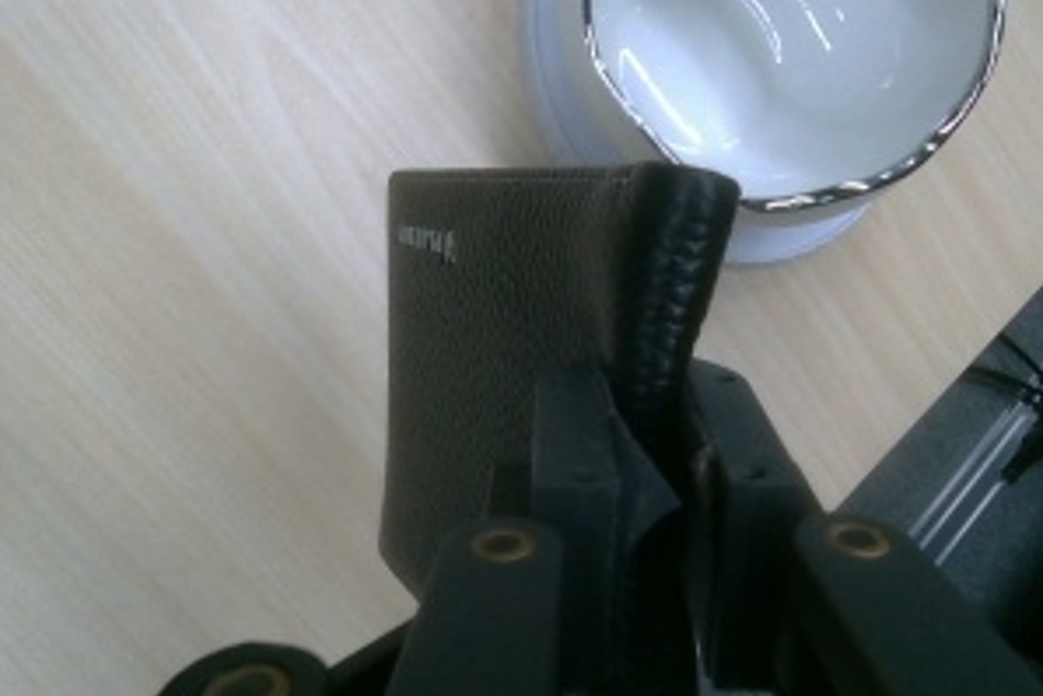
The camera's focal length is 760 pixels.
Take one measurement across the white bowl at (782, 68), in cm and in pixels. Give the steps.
Physical size ~ 14.1 cm
Edge pixels: (537, 106), (971, 106)
Size in the image = 971 - 537 = 434 px
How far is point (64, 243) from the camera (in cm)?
23.6
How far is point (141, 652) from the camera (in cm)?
24.3
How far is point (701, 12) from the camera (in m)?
0.30
